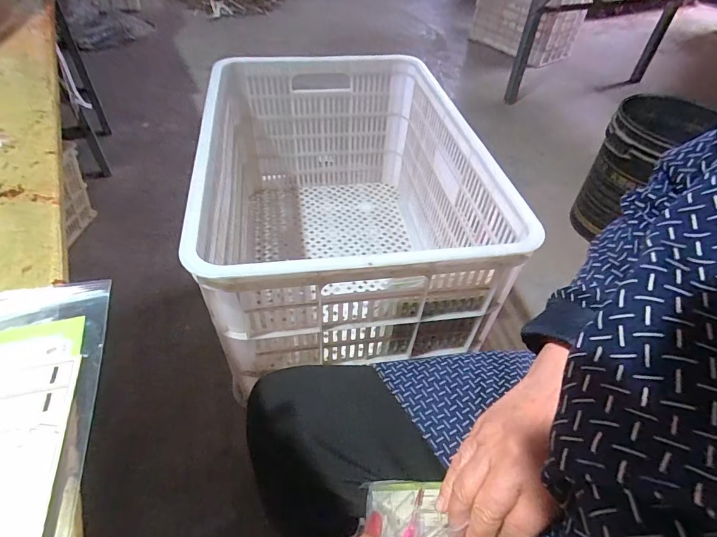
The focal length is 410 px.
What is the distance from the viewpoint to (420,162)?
85.2 centimetres

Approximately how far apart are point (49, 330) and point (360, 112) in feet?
2.571

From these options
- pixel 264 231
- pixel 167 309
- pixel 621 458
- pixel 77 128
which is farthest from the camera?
pixel 77 128

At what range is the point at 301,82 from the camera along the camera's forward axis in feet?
2.757

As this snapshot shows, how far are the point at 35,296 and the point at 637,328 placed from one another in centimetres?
33.8

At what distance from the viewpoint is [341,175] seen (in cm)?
103.0

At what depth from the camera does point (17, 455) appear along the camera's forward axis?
0.667 feet

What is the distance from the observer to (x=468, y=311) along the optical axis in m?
0.550

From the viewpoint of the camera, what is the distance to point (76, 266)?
1133 mm

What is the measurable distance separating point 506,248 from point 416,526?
293 mm

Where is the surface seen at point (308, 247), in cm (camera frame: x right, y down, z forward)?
(-10.8, -4.4, 87.8)

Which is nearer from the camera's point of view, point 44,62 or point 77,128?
point 44,62

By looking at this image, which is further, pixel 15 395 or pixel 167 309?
pixel 167 309

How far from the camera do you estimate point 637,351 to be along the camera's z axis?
0.546 ft

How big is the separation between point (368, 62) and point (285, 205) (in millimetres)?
364

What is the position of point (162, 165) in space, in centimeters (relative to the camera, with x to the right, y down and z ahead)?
(-71.3, -37.7, 149.4)

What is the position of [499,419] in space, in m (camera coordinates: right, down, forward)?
(0.098, 0.105, 0.285)

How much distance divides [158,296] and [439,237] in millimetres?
810

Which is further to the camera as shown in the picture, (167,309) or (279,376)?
(167,309)

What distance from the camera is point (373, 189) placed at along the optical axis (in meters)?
1.039

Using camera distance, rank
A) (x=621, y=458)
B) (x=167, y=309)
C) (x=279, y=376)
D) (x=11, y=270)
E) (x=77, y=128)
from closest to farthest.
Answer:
(x=621, y=458)
(x=11, y=270)
(x=279, y=376)
(x=167, y=309)
(x=77, y=128)

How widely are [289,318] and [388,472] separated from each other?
8.88 inches

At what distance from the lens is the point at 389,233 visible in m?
0.926
